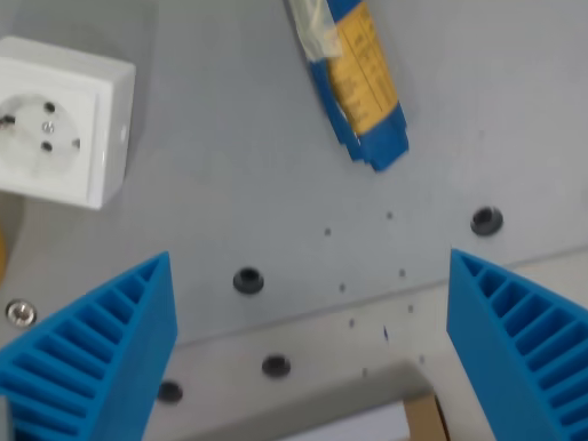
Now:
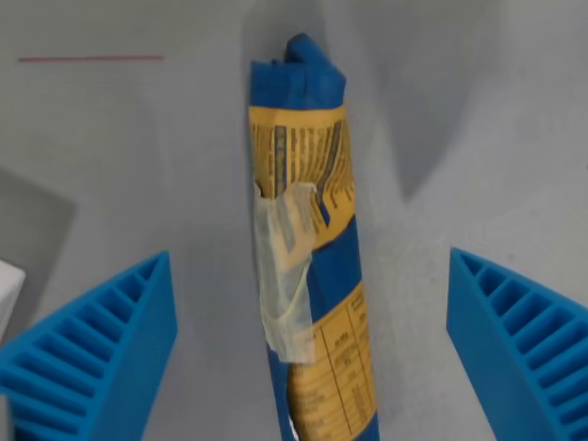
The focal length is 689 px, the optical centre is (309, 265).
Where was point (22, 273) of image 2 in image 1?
[132, 66]
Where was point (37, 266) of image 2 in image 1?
[140, 56]
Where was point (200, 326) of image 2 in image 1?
[261, 76]
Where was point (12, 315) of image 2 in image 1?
[130, 101]
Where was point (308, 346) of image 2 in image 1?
[335, 43]
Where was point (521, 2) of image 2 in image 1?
out of view
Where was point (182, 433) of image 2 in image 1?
[267, 169]
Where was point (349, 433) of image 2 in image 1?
[381, 111]
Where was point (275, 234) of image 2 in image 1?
out of view
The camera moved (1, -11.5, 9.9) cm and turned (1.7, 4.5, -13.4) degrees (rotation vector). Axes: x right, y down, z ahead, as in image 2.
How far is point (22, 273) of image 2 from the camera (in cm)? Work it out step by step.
Same point in image 1: (132, 66)
Lens distortion: small
With the camera's turn undone = (132, 66) rotated by (-1.7, -4.5, 13.4) degrees = (125, 42)
Disparity in y = 42 - 273 = -231 px
Pixels from centre = 42 - 265 = -223 px
Depth = (focal length * move down - pixels from centre * move ahead) / disparity = (689 * (-11.5) - (-223) * 9.9) / (-231) = (-7923.5 - (-2207.7)) / (-231) = -5715.8 / (-231) = 24.7 cm
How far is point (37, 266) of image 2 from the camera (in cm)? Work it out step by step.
Same point in image 1: (140, 56)
Lens distortion: small
With the camera's turn undone = (140, 56) rotated by (-1.7, -4.5, 13.4) degrees = (136, 34)
Disparity in y = 34 - 266 = -232 px
Pixels from centre = 34 - 265 = -231 px
Depth = (focal length * move down - pixels from centre * move ahead) / disparity = (689 * (-11.5) - (-231) * 9.9) / (-232) = (-7923.5 - (-2286.9)) / (-232) = -5636.6 / (-232) = 24.3 cm
